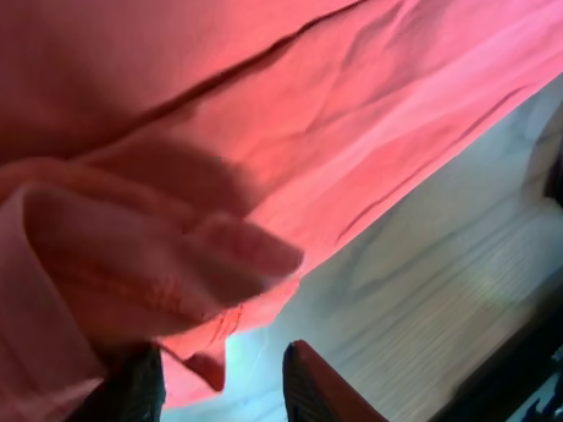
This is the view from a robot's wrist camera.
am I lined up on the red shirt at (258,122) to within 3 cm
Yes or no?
No
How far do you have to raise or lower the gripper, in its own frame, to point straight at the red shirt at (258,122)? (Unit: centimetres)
Up by 4.6 cm
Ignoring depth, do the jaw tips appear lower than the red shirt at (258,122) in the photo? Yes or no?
Yes
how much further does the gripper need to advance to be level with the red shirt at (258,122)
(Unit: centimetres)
Around 4.9 cm
